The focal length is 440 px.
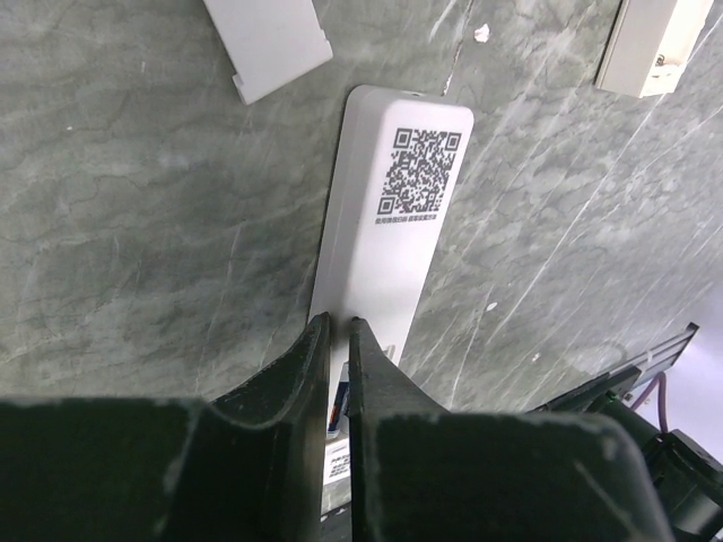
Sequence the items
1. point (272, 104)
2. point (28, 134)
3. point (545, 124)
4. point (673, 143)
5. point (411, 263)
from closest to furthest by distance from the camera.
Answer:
point (28, 134) → point (272, 104) → point (411, 263) → point (545, 124) → point (673, 143)

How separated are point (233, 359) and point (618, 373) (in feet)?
1.602

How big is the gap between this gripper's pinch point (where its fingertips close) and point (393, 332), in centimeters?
2.5

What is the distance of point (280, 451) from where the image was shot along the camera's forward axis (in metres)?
0.063

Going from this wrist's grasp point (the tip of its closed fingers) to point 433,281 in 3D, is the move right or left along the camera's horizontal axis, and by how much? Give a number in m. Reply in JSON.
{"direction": "right", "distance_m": 0.039}

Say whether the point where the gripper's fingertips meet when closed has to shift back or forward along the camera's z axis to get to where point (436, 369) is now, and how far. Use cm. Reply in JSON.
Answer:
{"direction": "forward", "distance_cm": 9.6}

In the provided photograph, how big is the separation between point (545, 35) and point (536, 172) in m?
0.059

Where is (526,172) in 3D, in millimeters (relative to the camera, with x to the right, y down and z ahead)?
(75, -45, 197)

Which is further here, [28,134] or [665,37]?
[665,37]

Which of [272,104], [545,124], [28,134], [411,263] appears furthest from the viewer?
[545,124]

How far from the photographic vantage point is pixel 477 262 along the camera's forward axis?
212 mm

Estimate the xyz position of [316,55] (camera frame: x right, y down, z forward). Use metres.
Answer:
(-0.011, -0.056, 0.112)

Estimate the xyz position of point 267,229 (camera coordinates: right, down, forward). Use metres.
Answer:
(-0.028, -0.013, 0.135)

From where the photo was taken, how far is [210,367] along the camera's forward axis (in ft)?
0.494

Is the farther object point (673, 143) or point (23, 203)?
point (673, 143)

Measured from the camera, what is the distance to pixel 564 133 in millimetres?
199

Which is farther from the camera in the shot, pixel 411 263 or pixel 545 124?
pixel 545 124

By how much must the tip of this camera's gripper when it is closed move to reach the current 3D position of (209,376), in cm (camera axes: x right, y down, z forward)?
(-4.6, 1.8, 0.3)

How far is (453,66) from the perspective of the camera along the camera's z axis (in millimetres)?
143

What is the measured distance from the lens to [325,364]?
5.29 inches

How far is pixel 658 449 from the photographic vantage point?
1.335 ft

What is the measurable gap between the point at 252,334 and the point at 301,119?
0.075 meters

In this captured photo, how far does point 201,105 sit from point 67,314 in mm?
64

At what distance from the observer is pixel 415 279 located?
0.156 meters

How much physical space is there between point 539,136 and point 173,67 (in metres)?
0.150

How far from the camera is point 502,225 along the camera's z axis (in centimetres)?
20.7

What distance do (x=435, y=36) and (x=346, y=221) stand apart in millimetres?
63
